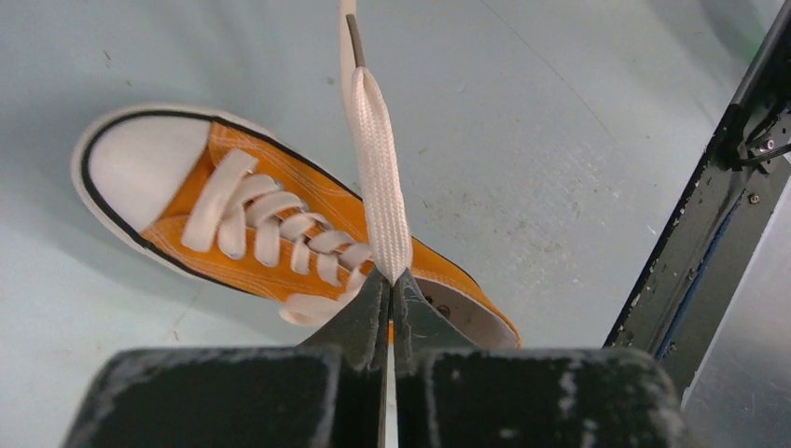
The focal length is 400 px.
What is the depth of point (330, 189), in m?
0.23
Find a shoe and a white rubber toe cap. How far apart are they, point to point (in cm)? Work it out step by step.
Shoe: pixel (218, 203), depth ≈ 18.4 cm
White rubber toe cap: pixel (146, 151), depth ≈ 18.4 cm
Offset across the image ≈ 4.1 cm
Depth offset = 18.4 - 18.4 = 0.0 cm
Straight-line distance = sqrt(offset across the image^2 + depth offset^2) = sqrt(4.1^2 + 0.0^2) = 4.1 cm
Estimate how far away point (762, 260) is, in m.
0.44
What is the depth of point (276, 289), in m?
0.21
